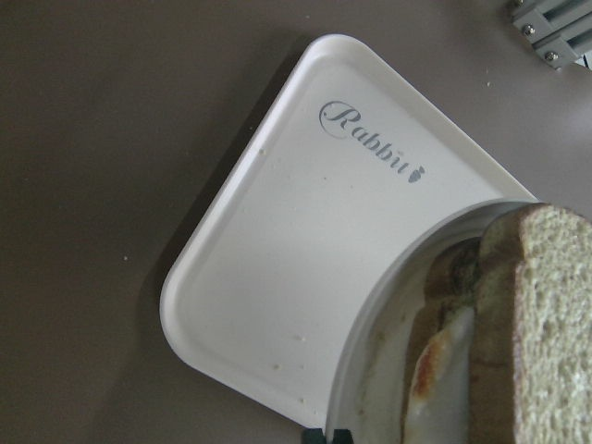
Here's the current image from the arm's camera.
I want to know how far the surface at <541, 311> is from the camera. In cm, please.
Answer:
14.8 cm
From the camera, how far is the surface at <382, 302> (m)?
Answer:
0.187 m
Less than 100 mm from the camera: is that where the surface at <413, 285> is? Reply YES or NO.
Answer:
NO
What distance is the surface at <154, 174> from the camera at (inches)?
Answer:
9.0 in
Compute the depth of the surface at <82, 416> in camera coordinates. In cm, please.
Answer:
20.0 cm
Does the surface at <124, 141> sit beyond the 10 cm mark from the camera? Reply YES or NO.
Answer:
YES
